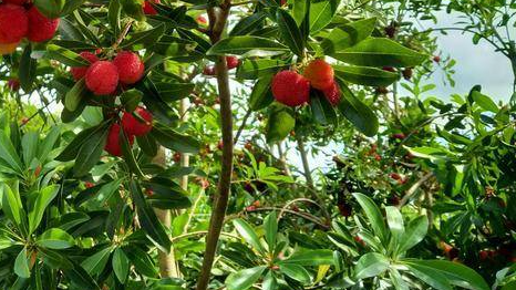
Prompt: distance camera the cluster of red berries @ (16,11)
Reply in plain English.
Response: The camera is 61.3 centimeters from the cluster of red berries @ (16,11).

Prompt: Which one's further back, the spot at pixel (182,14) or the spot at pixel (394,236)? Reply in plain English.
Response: The more distant is the spot at pixel (394,236).

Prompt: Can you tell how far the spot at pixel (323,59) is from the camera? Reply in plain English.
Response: 72.5 centimeters, roughly.

